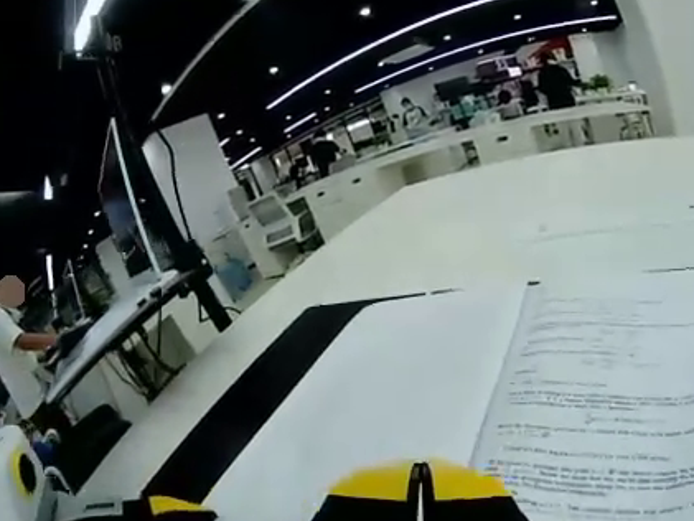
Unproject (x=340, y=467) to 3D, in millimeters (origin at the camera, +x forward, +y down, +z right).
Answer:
(180, 121, -8)

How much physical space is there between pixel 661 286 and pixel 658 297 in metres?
0.017

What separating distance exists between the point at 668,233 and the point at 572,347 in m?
0.211

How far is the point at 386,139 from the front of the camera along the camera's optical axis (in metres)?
5.606

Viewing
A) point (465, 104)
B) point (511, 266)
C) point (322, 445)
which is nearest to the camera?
point (322, 445)

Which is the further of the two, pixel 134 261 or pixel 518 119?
pixel 518 119

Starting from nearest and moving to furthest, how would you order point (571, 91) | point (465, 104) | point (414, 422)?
1. point (414, 422)
2. point (571, 91)
3. point (465, 104)

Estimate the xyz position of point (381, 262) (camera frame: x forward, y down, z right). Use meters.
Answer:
(0.504, 0.003, 0.050)

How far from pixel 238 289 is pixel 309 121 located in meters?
3.599

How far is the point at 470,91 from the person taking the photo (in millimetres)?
4828

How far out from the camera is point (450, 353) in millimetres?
230

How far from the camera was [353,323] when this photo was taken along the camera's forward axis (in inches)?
14.09

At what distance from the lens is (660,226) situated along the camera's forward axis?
10.02 inches

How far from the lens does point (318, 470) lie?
0.611 ft

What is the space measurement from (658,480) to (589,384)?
2.77 inches

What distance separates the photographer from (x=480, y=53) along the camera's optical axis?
17.253ft

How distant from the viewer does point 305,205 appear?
3.271 m

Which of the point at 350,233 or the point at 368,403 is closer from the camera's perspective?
the point at 368,403

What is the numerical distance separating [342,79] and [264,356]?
6215mm

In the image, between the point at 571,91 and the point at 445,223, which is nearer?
the point at 445,223

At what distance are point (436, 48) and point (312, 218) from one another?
449.8 cm

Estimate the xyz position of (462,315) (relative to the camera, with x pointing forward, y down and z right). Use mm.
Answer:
(269, 44, 93)

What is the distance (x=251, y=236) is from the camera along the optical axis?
354.1 centimetres
